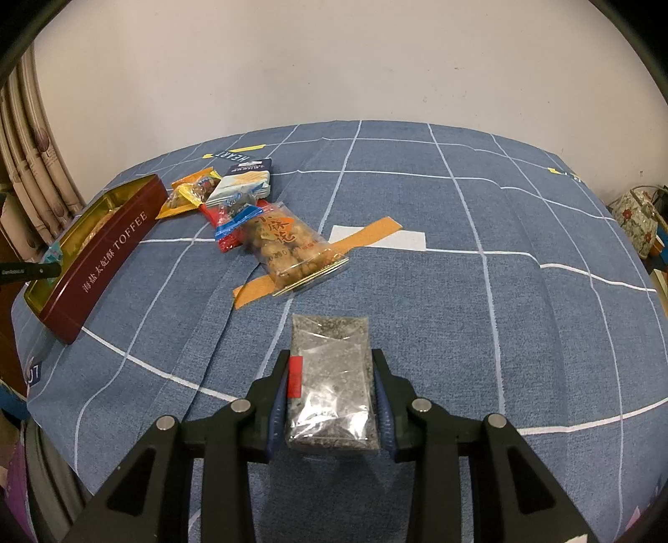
Input: Is the grey bag located at (334, 376) located more distant from the camera compared to point (122, 285)?
Options: Yes | No
Output: No
Input: Is point (302, 100) located more distant from the camera compared to point (438, 135)?
Options: No | Yes
Output: Yes
Input: Is point (341, 363) located more distant from the camera compared to point (303, 234)?
Options: No | Yes
Output: No
Input: From this vantage point, how far off is point (206, 281)?
Options: 18.3 cm | 39.7 cm
Output: 18.3 cm
Input: Give me the depth of point (484, 202).
Options: 43.7 cm | 21.0 cm | 91.0 cm | 189.2 cm
Output: 21.0 cm
Input: The grey bag located at (334, 376) to point (122, 285), how far?
Options: 34.1 cm | 17.1 cm | 24.1 cm | 12.1 cm
Output: 24.1 cm
Input: Based on this photo, what's the distance between point (206, 281) and point (302, 100)?
Options: 42.8 cm | 89.4 cm
Output: 42.8 cm
